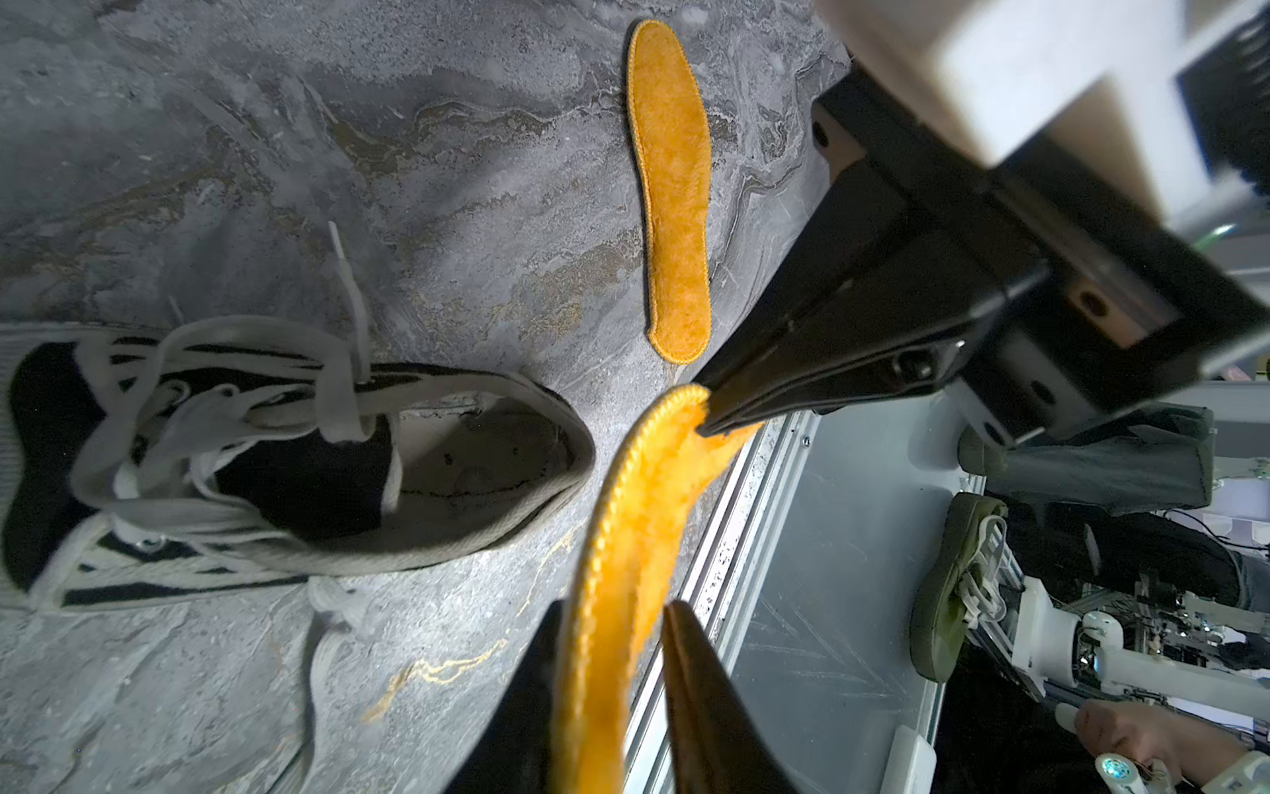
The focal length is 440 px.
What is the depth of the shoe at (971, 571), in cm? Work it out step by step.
Actual size ≈ 23.3 cm
Opposite edges: (931, 680), (999, 500)
Apparent size = √((999 - 931)² + (680 - 500)²) = 192 px
Depth = focal length · actual size / apparent size = 440 · 23.3 / 192 = 53.4 cm
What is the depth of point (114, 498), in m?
0.121
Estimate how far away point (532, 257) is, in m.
0.270
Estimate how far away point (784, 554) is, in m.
0.411
